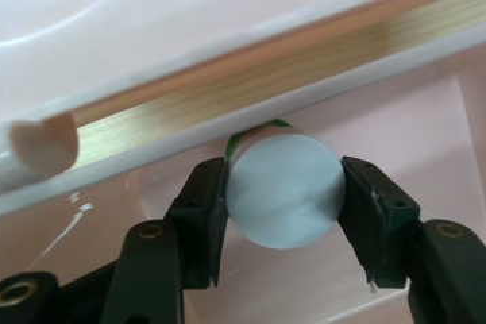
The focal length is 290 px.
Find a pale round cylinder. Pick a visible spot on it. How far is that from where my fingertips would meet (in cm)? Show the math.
Where the fingertips would meet: pixel (280, 181), depth ≈ 11.4 cm
Pale round cylinder: pixel (284, 203), depth ≈ 9.3 cm
Ahead = object depth - fingertip depth = 9.3 - 11.4 = -2.1 cm
Right of the fingertips ≈ 0.0 cm
Down from the fingertips ≈ 0.6 cm
Total distance = √(ahead² + right² + down²) = √((-2.1)² + 0.0² + 0.6²) = 2.2 cm
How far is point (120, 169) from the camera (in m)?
0.04
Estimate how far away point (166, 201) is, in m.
0.17
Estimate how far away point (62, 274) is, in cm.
17.4
